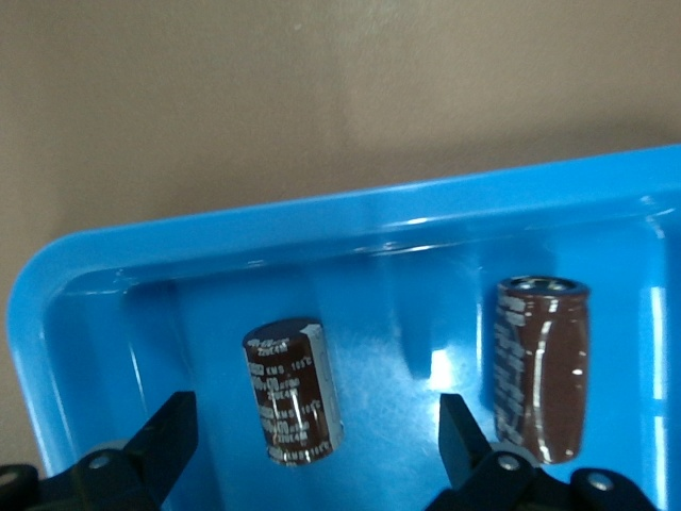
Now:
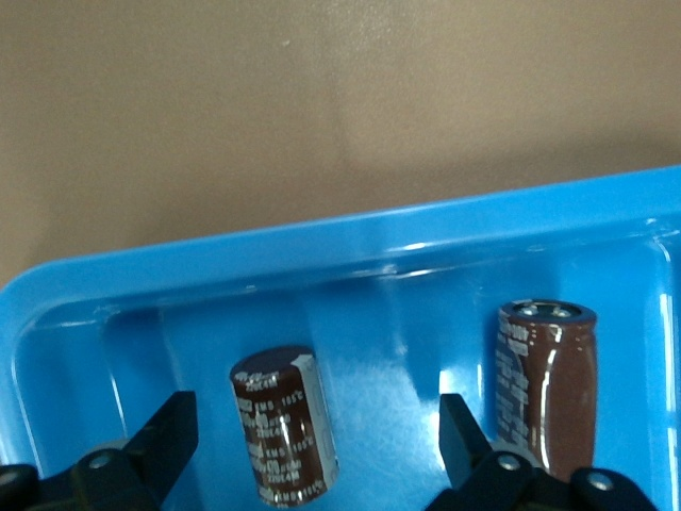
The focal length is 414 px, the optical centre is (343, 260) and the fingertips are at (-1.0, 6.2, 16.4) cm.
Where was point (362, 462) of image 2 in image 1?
[365, 429]
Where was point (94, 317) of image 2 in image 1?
[114, 287]
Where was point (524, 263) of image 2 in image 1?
[522, 240]
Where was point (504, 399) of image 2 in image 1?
[502, 369]
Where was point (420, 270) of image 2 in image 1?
[422, 246]
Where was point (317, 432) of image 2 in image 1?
[324, 396]
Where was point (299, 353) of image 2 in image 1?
[308, 323]
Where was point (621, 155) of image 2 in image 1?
[621, 137]
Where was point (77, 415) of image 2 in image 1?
[99, 381]
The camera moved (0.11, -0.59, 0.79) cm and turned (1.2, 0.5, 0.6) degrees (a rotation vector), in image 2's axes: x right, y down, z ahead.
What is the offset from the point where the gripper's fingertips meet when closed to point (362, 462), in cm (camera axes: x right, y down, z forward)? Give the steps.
Match in image 1: (365, 429)
Lens distortion: small
Corrected for the turn = (365, 429) rotated by (-1.2, -0.5, -0.6) degrees = (363, 439)
Disparity in y = 439 - 462 = -23 px
Pixels from centre = 439 - 260 = 179 px
Depth = (focal length × move down - pixels from centre × move ahead) / disparity = (414 × (-0.59) - 179 × 0.79) / (-23) = (-244.26 - 141.41) / (-23) = -385.67 / (-23) = 16.8 cm
Right of the camera = (x - centre x) × depth / focal length = (362 - 343) × 16.8 / 414 = 0.8 cm
Down from the camera = (y - centre y) × depth / focal length = (462 - 260) × 16.8 / 414 = 8.2 cm
From the fingertips = (right, down, depth) - fingertips = (0.8, 8.2, 16.8) - (-1.0, 6.2, 16.4) = (1.8, 2.0, 0.4) cm
Would closing now pinch that exact spot? no
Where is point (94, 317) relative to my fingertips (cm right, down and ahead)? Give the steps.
Match in image 1: (114, 287)
Lens distortion: small
Corrected for the turn = (114, 287) rotated by (-1.2, -0.5, -0.6) degrees = (109, 298)
Disparity in y = 298 - 317 = -19 px
Pixels from centre = 298 - 260 = 38 px
Depth = (focal length × move down - pixels from centre × move ahead) / disparity = (414 × (-0.59) - 38 × 0.79) / (-19) = (-244.26 - 30.02) / (-19) = -274.28 / (-19) = 14.4 cm
Right of the camera = (x - centre x) × depth / focal length = (94 - 343) × 14.4 / 414 = -8.7 cm
Down from the camera = (y - centre y) × depth / focal length = (317 - 260) × 14.4 / 414 = 2.0 cm
From the fingertips = (right, down, depth) - fingertips = (-8.7, 2.0, 14.4) - (-1.0, 6.2, 16.4) = (-7.7, -4.2, -2.0) cm
Would closing now pinch that exact spot? no
